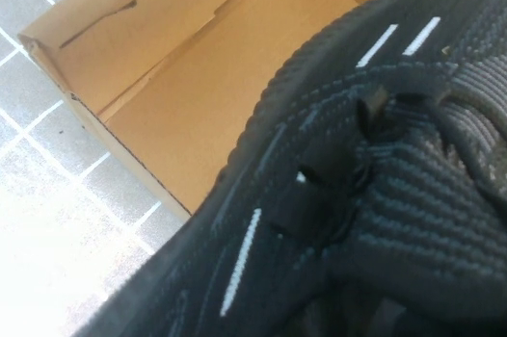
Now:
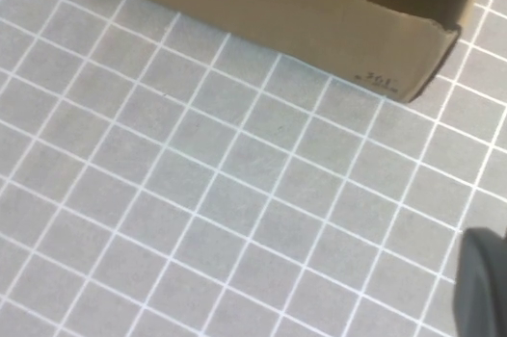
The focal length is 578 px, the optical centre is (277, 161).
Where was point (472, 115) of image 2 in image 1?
out of view
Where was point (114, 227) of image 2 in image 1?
out of view
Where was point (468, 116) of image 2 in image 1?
out of view
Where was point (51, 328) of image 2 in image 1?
out of view
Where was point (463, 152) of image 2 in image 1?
out of view
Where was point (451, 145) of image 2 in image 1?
out of view
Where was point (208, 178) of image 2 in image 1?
out of view
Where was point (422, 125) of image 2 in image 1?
out of view
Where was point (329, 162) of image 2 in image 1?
out of view
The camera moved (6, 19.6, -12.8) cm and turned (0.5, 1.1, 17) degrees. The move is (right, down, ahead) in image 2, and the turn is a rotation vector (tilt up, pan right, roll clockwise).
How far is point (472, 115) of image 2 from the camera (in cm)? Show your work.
Same point in image 1: out of view, so can't triangulate
Depth ≈ 48.6 cm
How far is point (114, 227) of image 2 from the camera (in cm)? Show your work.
Same point in image 1: out of view, so can't triangulate
Depth ≈ 45.2 cm
